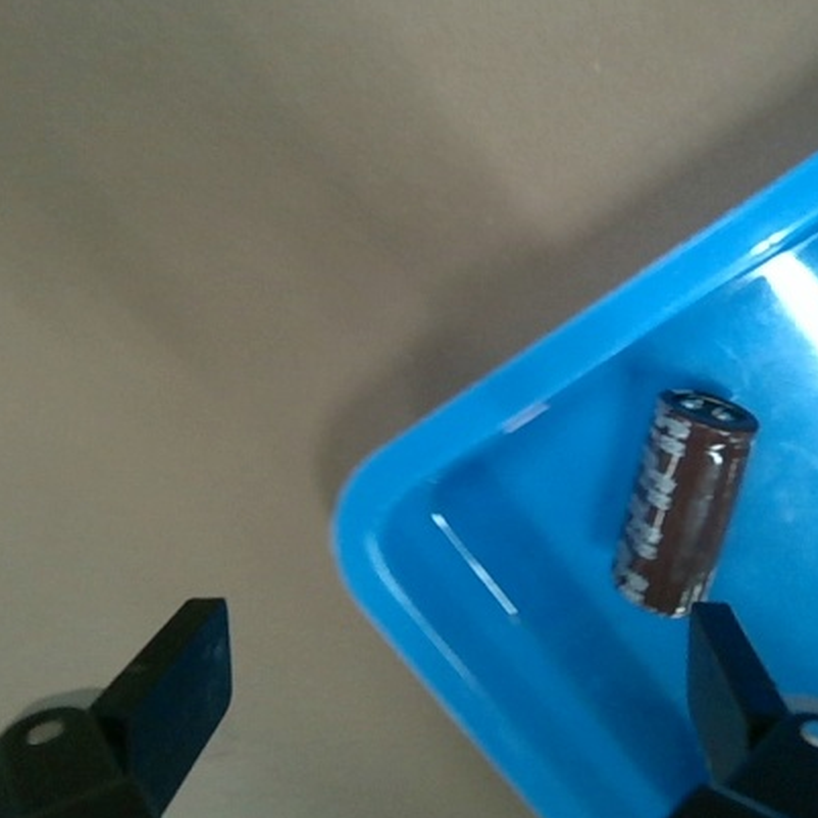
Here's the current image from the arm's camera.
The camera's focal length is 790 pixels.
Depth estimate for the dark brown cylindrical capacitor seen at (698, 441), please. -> around 21.2 cm
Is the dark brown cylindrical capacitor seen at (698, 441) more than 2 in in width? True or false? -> false
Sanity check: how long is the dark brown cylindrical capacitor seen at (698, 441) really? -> around 6.4 cm
